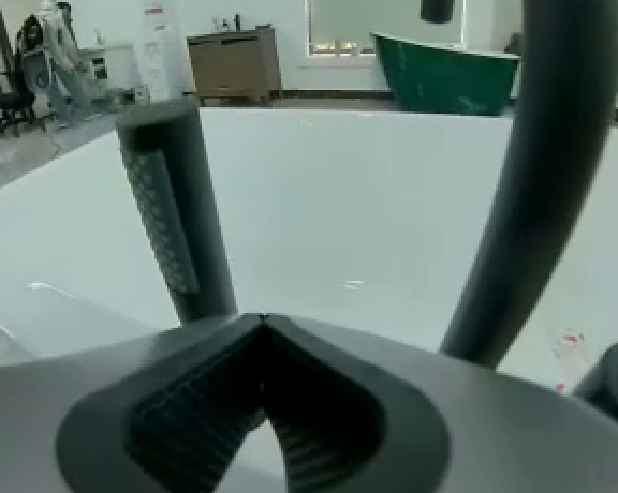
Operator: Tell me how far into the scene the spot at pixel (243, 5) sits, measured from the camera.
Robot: about 285.7 centimeters
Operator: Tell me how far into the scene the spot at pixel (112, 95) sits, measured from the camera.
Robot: about 339.6 centimeters
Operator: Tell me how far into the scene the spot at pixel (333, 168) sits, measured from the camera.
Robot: about 80.4 centimeters
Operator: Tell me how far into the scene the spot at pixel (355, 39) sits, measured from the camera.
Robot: about 303.1 centimeters
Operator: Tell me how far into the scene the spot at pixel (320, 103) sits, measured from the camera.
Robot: about 322.3 centimeters
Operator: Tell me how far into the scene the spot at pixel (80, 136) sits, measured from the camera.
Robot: about 261.9 centimeters
